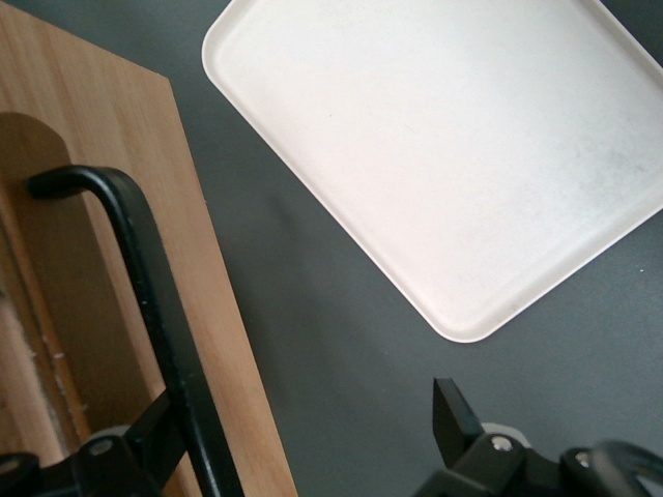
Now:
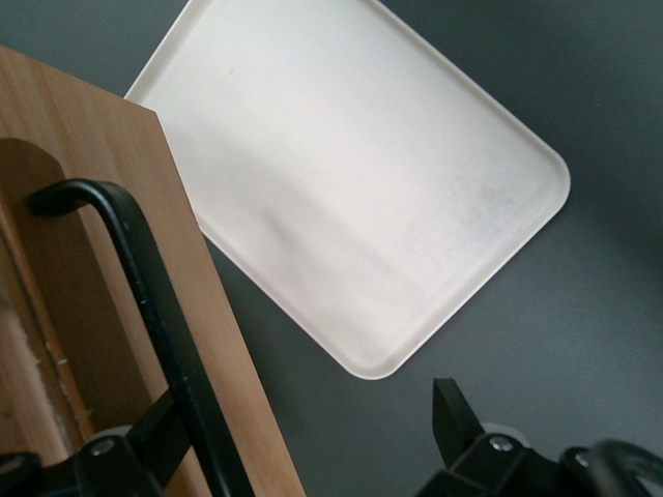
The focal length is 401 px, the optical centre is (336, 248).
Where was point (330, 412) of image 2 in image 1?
[409, 372]
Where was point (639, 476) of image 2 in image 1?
on the gripper
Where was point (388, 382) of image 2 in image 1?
[475, 347]
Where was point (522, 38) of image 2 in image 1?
out of view
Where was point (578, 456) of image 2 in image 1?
on the gripper
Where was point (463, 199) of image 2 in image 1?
[587, 161]
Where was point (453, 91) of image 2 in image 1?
[596, 40]
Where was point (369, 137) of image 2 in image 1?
[491, 85]
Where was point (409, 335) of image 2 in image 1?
[505, 301]
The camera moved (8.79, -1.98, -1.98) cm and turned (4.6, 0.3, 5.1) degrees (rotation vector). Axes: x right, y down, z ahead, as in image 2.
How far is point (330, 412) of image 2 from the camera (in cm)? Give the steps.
Same point in image 1: (409, 372)
Lens distortion: small
Without the rotation = (409, 372) rotated by (-4.6, -0.3, -5.1) degrees = (421, 401)
Shift in x = 421 - 330 = 91 px
Pixels from centre = 421 - 336 = 85 px
Depth = (focal length * move right - pixels from centre * move ahead) / shift = (401 * 8.79 - 85 * (-1.98)) / 91 = (3524.79 - (-168.3)) / 91 = 3693.09 / 91 = 40.6 cm
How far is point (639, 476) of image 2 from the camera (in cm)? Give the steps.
Same point in image 1: it moves with the camera, so can't triangulate
Depth by eye ~ 9.1 cm
